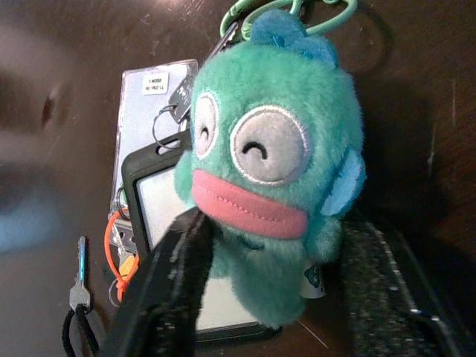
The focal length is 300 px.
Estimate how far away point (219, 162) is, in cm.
9.0
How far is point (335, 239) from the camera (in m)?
0.086
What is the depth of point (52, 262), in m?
0.226
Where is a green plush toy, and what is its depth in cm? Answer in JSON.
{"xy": [273, 169], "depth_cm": 8.3}
